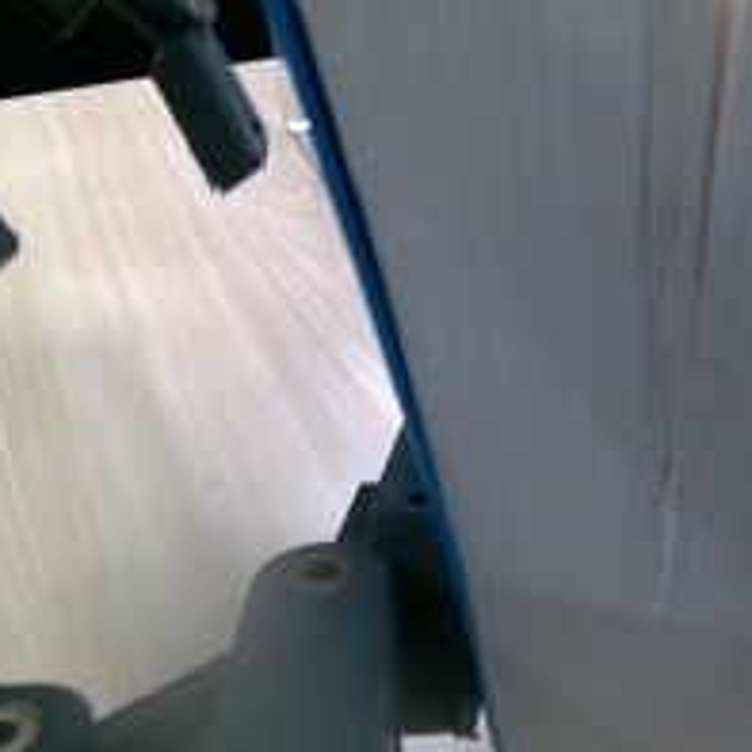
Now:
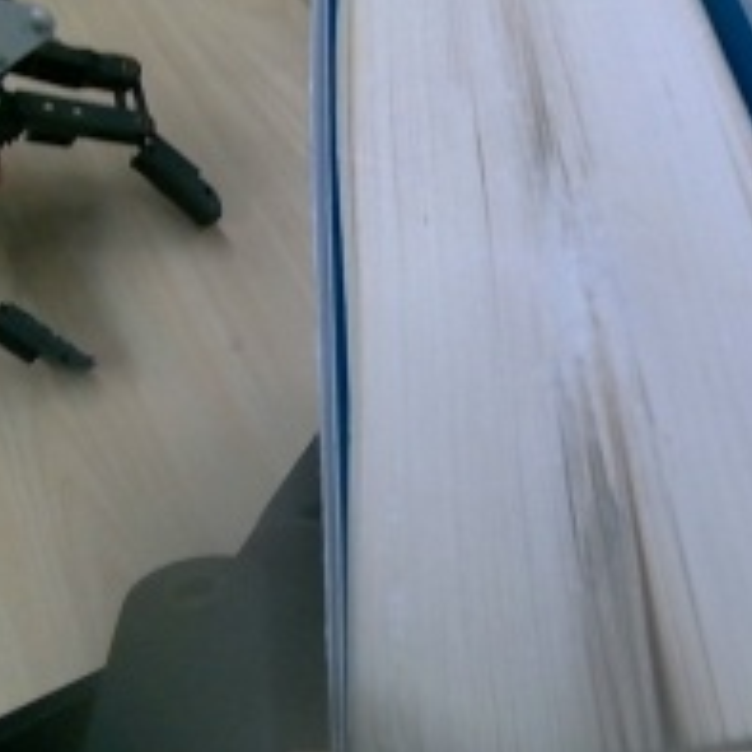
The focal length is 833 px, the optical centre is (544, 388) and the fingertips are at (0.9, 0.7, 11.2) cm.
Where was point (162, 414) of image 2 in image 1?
[114, 542]
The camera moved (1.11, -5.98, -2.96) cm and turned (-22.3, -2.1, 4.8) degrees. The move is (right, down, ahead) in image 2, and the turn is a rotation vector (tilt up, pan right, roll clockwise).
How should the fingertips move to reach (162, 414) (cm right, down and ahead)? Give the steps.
Same point in image 1: (114, 542)
Lens distortion: small
With the camera's turn undone = (114, 542) rotated by (22.3, 2.1, -4.8) degrees = (154, 248)
Parallax in y = 248 - 414 = -166 px
Pixels from centre = 248 - 388 = -140 px
Depth = (focal length × move down - pixels from centre × move ahead) / parallax = (833 × (-5.98) - (-140) × (-2.96)) / (-166) = (-4981.34 - 414.4) / (-166) = -5395.74 / (-166) = 32.5 cm
Right of the camera = (x - centre x) × depth / focal length = (162 - 544) × 32.5 / 833 = -14.9 cm
Down from the camera = (y - centre y) × depth / focal length = (414 - 388) × 32.5 / 833 = 1.0 cm
From the fingertips = (right, down, depth) - fingertips = (-14.9, 1.0, 32.5) - (0.9, 0.7, 11.2) = (-15.8, 0.3, 21.3) cm
Between the fingers? no
